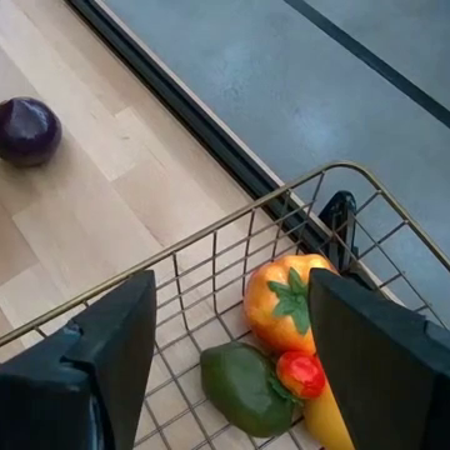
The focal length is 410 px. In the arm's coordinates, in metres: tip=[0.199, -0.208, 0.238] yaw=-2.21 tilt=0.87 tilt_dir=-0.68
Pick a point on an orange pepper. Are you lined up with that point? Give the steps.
Orange pepper: pixel (290, 306)
Going straight down, the gripper lands at: (190, 401)
Error right in the picture ≈ 0.070 m
Error up in the picture ≈ 0.057 m
Picture right, in the arm's axes = (cos(yaw), sin(yaw)) = (cos(-2.21), sin(-2.21)) = (-0.597, -0.803)
Picture up, in the arm's axes = (-sin(yaw), cos(yaw)) = (0.803, -0.597)
Move = error right × picture right + error up × picture up = 0.070 × (-0.597, -0.803) + 0.057 × (0.803, -0.597) = (0.004, -0.090) m
New position = tip + move = (0.199, -0.208) + (0.004, -0.090) = (0.203, -0.298) m
Length of the move = √(0.004² + (-0.090)²) = 0.090 m
Lined up (within 0.02 m)? 0.090 ≥ 0.02, so no
